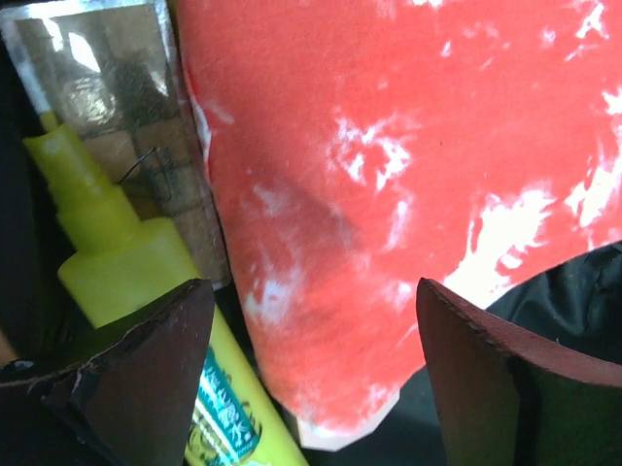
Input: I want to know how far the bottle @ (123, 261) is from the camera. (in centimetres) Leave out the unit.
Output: 14.9
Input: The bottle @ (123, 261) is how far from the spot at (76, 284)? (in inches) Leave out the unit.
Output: 0.7
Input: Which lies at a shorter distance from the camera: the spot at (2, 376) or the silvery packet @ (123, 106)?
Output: spot at (2, 376)
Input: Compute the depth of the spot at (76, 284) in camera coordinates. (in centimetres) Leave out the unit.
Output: 15.0
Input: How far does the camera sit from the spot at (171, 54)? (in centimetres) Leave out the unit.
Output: 16.1
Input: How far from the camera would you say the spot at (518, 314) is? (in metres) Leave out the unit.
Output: 0.320
